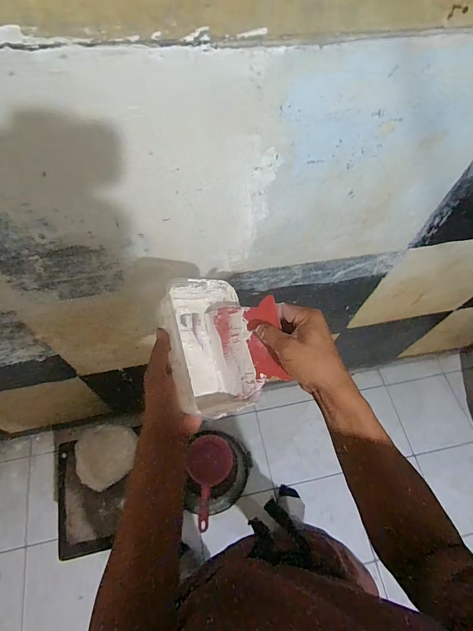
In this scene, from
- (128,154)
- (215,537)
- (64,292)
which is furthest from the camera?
(215,537)

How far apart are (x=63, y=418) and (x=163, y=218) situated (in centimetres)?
96.7

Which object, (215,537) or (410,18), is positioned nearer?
(410,18)

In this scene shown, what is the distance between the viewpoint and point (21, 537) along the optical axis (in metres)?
1.160

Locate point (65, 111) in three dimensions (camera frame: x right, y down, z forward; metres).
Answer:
(-0.175, -0.209, 0.358)

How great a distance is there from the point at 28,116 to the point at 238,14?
22.8 cm

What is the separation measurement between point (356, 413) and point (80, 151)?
1.416ft

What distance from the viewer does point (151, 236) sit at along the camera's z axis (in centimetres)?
54.5

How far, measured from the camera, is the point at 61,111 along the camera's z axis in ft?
1.172

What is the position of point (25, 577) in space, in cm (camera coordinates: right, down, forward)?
(-67.4, 83.6, 111.3)

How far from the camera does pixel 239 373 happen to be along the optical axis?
45.5cm

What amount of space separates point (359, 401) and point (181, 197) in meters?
0.352

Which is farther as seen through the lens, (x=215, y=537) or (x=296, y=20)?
(x=215, y=537)

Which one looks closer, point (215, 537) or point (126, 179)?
point (126, 179)

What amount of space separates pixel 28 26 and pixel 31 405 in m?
1.069

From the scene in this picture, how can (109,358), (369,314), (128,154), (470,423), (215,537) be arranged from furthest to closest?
(470,423), (215,537), (369,314), (109,358), (128,154)

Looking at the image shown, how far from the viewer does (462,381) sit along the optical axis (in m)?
1.546

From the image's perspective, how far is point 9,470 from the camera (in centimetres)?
123.8

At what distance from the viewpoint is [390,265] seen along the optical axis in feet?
2.600

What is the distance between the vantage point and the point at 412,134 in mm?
476

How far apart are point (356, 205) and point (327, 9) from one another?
0.292 metres

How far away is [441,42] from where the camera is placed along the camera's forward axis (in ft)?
1.232

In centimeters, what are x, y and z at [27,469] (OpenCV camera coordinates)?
(-74.7, 55.2, 125.0)
